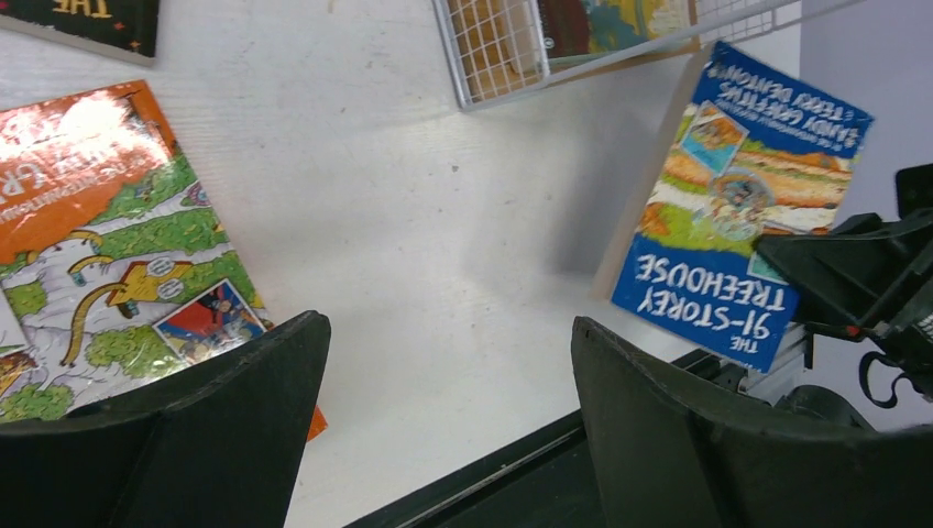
Of the blue book at (x=746, y=178) and the orange book at (x=131, y=299), which one is closer to the gripper's fingertips?
[A] the orange book
[B] the blue book
-> A
Looking across the image horizontally, which side of the gripper fingers is the dark book at (x=105, y=26) on?
[A] right
[B] left
-> B
Moving the blue book at (x=746, y=178) so it sits at the dark book at (x=105, y=26): farther from the camera, or closer to the camera?
[A] farther
[B] closer
-> B
